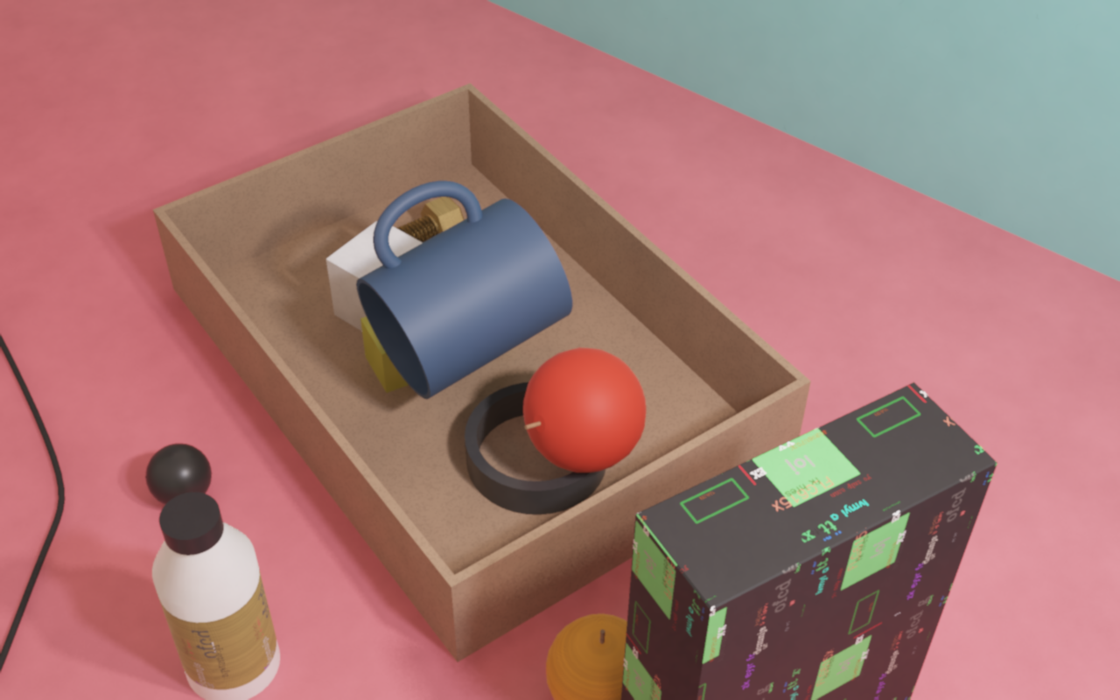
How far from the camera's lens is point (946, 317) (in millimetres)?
996

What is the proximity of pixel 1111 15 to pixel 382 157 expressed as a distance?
0.518 meters

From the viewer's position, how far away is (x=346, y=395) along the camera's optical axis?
93.4 centimetres

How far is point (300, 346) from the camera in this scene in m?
0.965

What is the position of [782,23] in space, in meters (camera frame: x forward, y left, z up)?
(1.082, -0.173, 0.255)

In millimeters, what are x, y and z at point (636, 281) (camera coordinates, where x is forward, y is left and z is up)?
(965, -53, 48)

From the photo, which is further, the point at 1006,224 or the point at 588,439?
the point at 1006,224

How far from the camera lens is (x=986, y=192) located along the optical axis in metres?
1.053

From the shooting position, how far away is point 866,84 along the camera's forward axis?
1.065m

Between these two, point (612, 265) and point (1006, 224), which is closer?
point (612, 265)

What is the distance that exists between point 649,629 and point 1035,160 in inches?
21.62

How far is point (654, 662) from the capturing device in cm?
64.8

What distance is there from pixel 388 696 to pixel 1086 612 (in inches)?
16.22

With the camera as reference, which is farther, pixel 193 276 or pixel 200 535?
pixel 193 276

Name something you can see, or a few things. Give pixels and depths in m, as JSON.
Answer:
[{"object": "bottle", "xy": [214, 601], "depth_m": 0.708}, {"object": "ball", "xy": [178, 472], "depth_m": 0.844}]

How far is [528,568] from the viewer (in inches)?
30.66

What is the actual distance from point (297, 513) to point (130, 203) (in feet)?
1.124

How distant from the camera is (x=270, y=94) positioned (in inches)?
46.30
